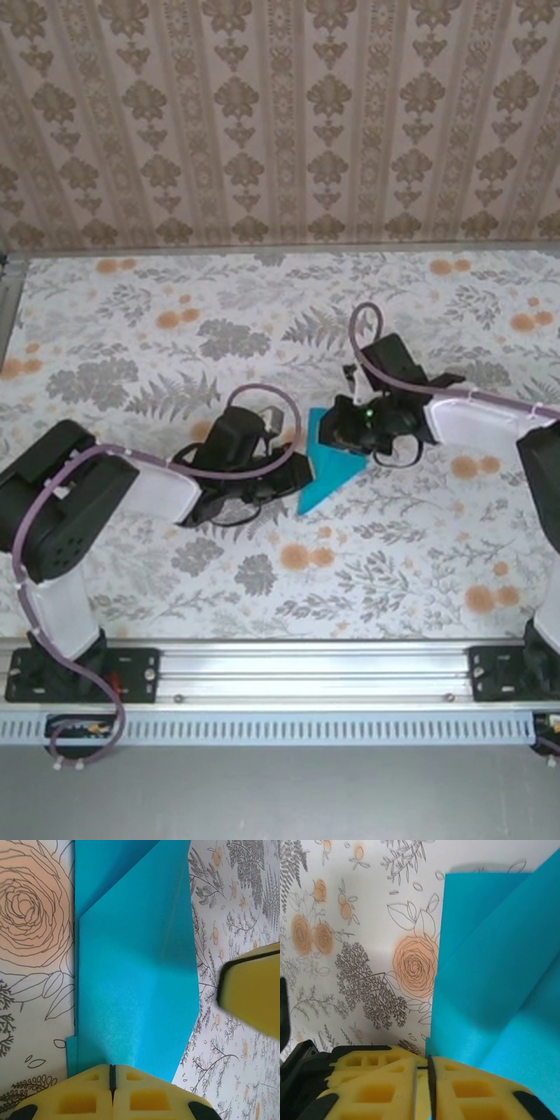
**What is the remaining forward travel for the fingers to reach the paper at (136, 976)?**
about 2.5 cm

**What left-right shift would put the TCP in line with the paper at (136, 976)?**
right: 1.0 cm

